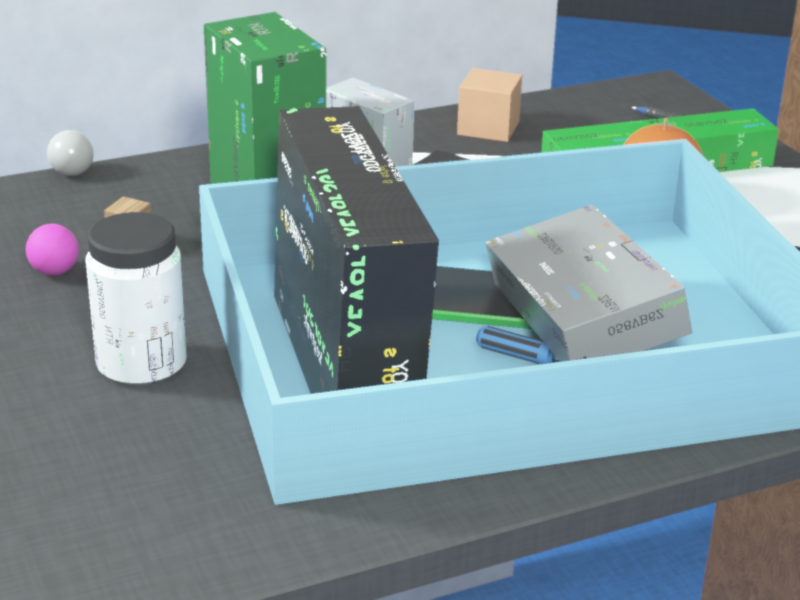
> Which of the box at (350, 254) and the ball at (70, 153) is the camera farther from?
Options: the ball | the box
the ball
> Which of the spot at (547, 433) and the spot at (305, 66) is the camera farther from?
Options: the spot at (305, 66) | the spot at (547, 433)
the spot at (305, 66)
> Which of the spot at (470, 243) and the spot at (659, 272) is the camera farther from?
Options: the spot at (659, 272) | the spot at (470, 243)
the spot at (470, 243)
> Which of the spot at (252, 562) and the spot at (645, 199) is the camera farther from?
Options: the spot at (252, 562) | the spot at (645, 199)
the spot at (645, 199)
> So how far away from us is the spot at (647, 270) in this picture?
Options: 13.6 inches | 7.9 inches | 40.7 inches | 23.5 inches
40.7 inches
> What distance is there between the box at (350, 254) and the ball at (70, 153)?
Options: 19.2 inches | 141.6 inches | 37.4 inches | 72.7 inches
19.2 inches
> how far the spot at (647, 270) from the spot at (645, 199)
Options: 12.6 inches | 25.6 inches | 18.0 inches | 8.9 inches
8.9 inches
